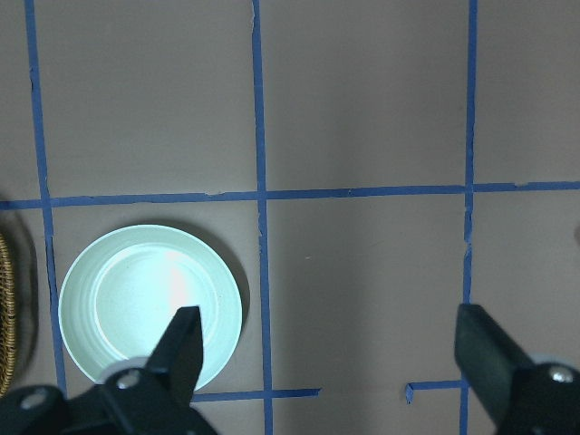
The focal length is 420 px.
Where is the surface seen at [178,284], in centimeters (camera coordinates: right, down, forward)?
(-13.4, 7.7, 47.7)

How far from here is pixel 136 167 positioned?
1.526 feet

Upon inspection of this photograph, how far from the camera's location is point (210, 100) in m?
0.461

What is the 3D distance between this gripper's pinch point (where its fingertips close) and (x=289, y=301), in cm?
33.9

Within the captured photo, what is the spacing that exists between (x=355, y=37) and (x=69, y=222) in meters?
0.374

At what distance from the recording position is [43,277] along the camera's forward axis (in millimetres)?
473

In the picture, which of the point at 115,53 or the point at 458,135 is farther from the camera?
the point at 458,135

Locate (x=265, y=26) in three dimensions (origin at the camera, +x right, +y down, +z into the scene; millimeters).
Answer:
(-35, -203, 456)

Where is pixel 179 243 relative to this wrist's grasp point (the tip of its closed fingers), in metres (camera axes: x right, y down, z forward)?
(-0.140, -0.009, 0.305)

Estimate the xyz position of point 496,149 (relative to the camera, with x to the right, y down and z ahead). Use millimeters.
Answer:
(228, -76, 485)

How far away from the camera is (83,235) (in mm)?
470

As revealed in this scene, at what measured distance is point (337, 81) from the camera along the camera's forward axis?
466 mm

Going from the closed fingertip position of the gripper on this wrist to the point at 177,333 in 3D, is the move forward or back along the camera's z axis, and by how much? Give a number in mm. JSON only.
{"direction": "back", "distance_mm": 34}

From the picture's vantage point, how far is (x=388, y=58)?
0.467 meters

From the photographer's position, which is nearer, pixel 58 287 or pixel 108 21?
pixel 108 21

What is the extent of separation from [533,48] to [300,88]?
267mm

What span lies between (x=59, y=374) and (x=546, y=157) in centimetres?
61.7

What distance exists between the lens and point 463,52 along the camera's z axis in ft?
1.544

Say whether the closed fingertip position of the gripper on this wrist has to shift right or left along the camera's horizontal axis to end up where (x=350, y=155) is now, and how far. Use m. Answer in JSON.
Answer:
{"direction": "right", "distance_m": 0.048}

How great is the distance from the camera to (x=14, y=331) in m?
0.443

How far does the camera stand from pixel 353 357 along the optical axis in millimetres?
503

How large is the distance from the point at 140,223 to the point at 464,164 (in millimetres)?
373

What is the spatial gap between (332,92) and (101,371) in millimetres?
401

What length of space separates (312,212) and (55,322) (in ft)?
1.038
